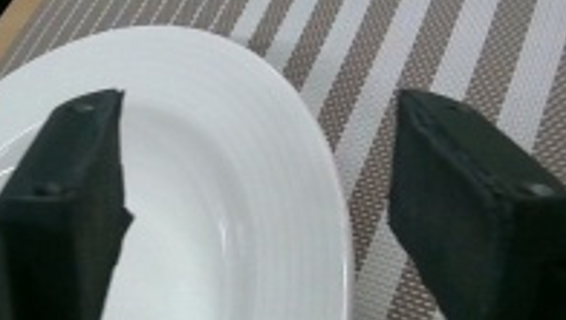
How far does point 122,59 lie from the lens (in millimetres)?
222

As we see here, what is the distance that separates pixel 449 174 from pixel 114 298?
0.16m

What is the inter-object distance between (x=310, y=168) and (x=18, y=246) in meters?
0.10

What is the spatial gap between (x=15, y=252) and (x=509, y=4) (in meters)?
0.18

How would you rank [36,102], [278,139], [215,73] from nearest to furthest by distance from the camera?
[278,139] < [215,73] < [36,102]

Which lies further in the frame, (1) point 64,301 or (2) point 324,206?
(2) point 324,206

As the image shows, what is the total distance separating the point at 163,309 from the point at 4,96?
0.369ft

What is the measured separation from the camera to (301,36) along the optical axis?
240mm

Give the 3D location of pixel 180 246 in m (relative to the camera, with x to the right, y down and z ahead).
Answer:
(-0.035, 0.029, 0.210)

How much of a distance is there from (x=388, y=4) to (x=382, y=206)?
0.08 meters

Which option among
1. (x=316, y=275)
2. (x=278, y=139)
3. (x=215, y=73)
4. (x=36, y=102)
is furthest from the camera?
(x=36, y=102)

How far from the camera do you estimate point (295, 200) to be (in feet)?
0.54

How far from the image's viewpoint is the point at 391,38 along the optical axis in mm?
221

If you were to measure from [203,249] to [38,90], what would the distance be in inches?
3.75

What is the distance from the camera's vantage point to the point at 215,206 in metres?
0.20

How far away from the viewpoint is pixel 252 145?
181 millimetres

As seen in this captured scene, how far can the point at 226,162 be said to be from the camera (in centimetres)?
18.7

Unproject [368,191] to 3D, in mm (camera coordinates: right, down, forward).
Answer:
(25, 9, 194)

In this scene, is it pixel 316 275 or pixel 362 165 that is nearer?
pixel 316 275

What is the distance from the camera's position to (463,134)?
79mm

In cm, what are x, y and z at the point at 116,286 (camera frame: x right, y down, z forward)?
(-5.7, 4.3, 21.4)

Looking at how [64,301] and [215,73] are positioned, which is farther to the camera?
[215,73]

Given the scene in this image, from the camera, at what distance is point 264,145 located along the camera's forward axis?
17.7 centimetres
